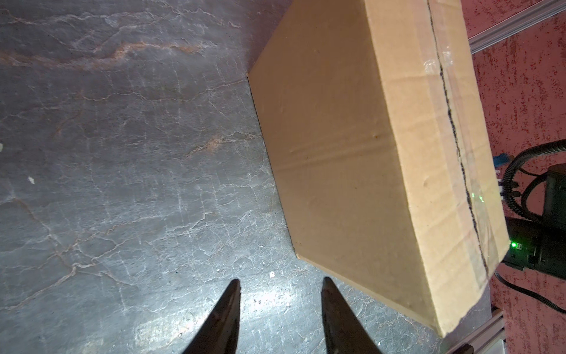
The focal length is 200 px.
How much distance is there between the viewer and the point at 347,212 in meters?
0.155

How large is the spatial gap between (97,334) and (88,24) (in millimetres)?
254

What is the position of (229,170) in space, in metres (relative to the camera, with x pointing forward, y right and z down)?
(0.230, -0.059, -0.006)

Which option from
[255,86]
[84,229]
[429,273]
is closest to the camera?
[429,273]

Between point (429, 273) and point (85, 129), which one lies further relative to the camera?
point (85, 129)

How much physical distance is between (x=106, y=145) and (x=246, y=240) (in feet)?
0.528

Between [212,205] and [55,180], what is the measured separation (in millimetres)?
126

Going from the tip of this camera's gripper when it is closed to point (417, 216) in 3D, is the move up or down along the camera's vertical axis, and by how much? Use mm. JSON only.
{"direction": "up", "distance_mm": 29}

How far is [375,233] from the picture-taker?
0.448ft

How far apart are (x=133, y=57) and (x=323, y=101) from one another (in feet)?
0.622

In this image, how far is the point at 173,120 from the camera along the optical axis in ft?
0.678

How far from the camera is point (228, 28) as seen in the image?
24.1cm

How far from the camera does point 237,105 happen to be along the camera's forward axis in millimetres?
240

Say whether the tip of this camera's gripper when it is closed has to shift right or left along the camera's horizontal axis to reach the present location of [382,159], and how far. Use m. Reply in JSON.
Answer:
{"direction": "right", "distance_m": 0.062}

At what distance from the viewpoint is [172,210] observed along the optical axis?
0.200m

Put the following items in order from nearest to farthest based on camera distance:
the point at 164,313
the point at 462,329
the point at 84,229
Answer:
the point at 84,229
the point at 164,313
the point at 462,329

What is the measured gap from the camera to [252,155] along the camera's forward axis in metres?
0.245

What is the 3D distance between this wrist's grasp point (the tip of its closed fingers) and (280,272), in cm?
16.9

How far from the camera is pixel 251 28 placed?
256 millimetres

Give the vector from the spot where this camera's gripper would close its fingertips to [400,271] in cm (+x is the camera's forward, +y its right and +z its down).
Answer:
(3.3, 7.7, 0.6)

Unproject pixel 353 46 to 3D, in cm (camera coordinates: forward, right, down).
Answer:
(11.8, 4.3, -7.1)

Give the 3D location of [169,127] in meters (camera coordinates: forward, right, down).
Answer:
(0.204, -0.114, -0.046)

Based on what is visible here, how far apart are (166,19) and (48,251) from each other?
0.744 ft

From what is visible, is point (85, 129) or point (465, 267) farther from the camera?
point (85, 129)

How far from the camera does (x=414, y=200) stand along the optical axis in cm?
11.4

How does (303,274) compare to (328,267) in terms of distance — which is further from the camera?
(303,274)

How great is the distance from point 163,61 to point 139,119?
6.3 centimetres
